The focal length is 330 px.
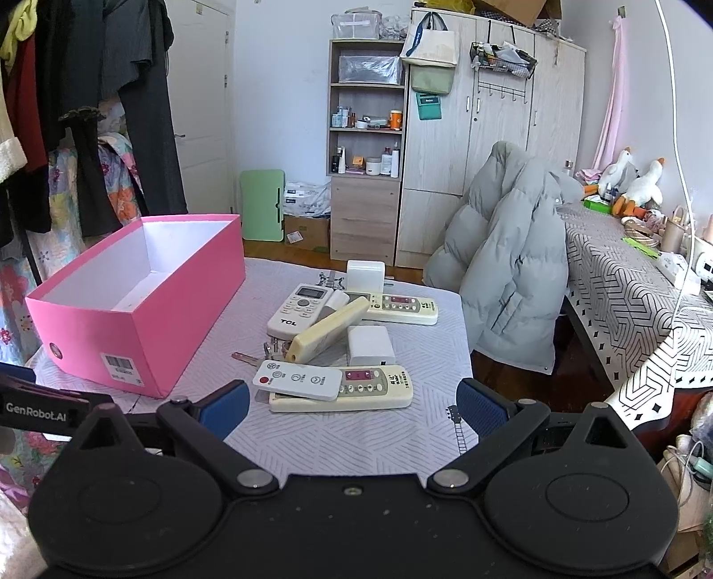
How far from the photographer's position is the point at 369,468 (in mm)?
261

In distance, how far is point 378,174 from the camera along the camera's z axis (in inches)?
81.45

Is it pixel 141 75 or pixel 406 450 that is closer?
pixel 406 450

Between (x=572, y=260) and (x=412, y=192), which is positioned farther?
(x=412, y=192)

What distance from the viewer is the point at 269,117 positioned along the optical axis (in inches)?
84.72

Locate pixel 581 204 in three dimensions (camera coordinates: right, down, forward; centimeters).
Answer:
(104.4, -47.3, 118.7)

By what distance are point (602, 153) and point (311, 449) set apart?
2050 mm

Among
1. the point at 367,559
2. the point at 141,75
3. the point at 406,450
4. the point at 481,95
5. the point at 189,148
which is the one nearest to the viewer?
the point at 367,559

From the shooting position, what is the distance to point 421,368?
376 mm

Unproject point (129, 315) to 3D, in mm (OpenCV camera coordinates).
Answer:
(-196, 6, 246)

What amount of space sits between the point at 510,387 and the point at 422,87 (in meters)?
1.67

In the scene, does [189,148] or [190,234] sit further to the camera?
[189,148]

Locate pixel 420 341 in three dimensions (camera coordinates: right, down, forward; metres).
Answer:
(0.090, 0.043, 0.421)

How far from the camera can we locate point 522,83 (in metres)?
1.47

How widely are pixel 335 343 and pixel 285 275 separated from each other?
20.0 cm

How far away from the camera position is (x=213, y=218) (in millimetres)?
490

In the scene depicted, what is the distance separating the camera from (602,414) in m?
0.07

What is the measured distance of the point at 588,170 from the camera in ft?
4.42

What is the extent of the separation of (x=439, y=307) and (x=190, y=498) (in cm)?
47.8

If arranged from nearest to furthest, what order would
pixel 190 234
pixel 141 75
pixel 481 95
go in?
pixel 190 234 < pixel 141 75 < pixel 481 95

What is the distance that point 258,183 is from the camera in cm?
244.2

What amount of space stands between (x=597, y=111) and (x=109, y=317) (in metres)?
2.36

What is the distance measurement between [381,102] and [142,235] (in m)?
2.01
